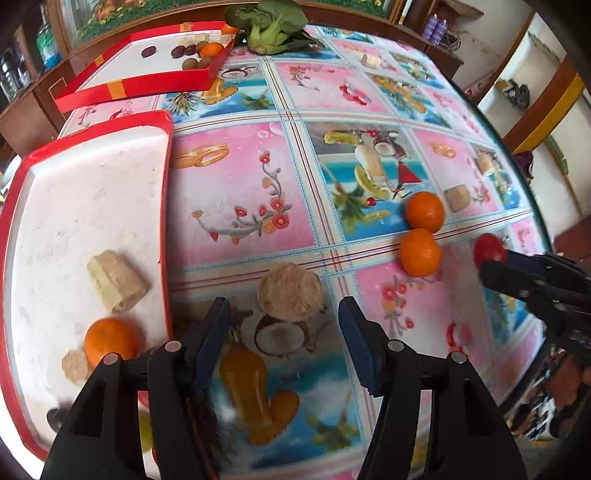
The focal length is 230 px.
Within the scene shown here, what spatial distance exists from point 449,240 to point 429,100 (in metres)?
0.288

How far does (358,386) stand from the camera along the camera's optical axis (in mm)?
124

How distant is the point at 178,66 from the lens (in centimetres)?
22.3

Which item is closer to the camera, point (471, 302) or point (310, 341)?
point (310, 341)

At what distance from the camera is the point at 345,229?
164mm

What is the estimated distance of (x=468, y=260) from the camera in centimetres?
17.0

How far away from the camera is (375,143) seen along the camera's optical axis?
20.5 cm

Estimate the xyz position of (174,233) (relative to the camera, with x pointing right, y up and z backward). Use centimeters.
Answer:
(-7.7, 0.6, -14.8)

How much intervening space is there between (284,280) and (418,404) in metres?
0.097

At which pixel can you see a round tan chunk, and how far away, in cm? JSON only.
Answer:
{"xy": [290, 292], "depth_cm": 12.7}

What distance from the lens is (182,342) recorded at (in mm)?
76

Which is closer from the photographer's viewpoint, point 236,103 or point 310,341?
point 310,341

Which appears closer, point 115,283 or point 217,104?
point 115,283

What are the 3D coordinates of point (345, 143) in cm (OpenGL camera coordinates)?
(5.9, 9.5, -19.8)

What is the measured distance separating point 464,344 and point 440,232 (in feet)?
0.355

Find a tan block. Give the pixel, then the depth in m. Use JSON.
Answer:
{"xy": [118, 281], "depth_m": 0.103}

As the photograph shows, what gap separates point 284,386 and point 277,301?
5.6cm

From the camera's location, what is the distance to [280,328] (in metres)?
0.134

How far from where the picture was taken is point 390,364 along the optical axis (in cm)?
6.7
